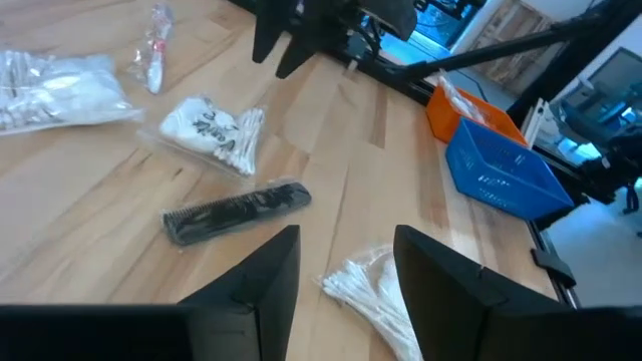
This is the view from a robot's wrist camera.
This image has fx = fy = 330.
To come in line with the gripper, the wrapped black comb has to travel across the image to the right.
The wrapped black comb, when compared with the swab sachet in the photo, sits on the left.
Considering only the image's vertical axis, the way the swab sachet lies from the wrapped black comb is down.
